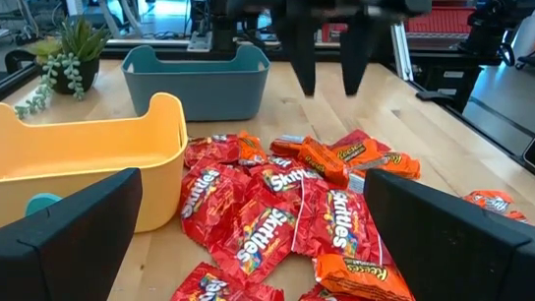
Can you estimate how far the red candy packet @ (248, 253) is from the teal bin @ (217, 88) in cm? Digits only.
23.4
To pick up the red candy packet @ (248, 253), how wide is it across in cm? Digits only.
4.9
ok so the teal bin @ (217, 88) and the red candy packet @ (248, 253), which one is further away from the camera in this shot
teal bin
